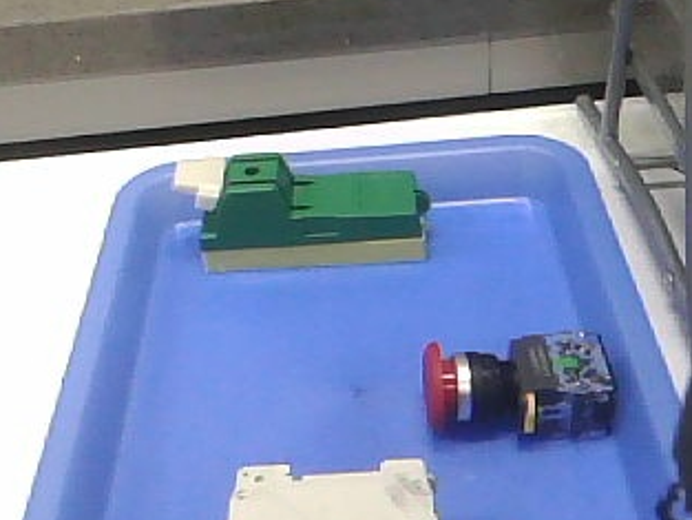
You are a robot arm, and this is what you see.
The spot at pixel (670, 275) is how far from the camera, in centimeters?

~53 centimeters.

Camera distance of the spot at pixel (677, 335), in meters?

~0.52 meters.

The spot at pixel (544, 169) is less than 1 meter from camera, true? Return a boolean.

True

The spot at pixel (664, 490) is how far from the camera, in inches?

~17 inches.

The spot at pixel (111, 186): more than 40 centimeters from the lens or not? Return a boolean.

True

